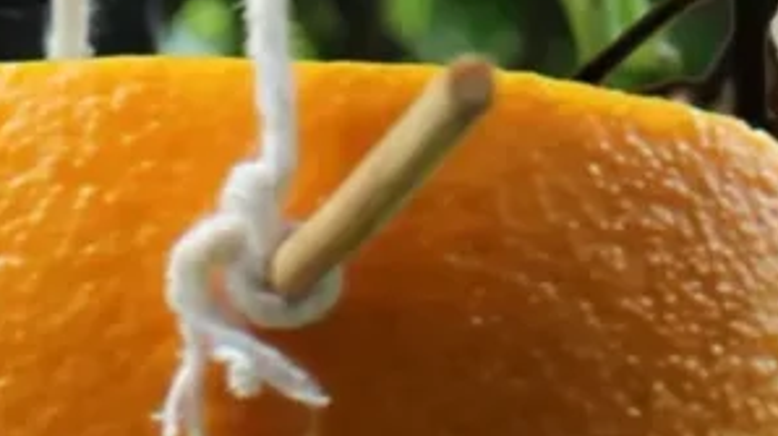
straight-line distance the spot at pixel (35, 137) to the wooden skewer at (387, 176): 0.03m.
depth to the wooden skewer at (387, 176): 0.24m.
the spot at pixel (698, 374) depth: 0.27m.
distance camera to the spot at pixel (591, 382): 0.27m.
the spot at pixel (458, 403) camera distance: 0.26m.
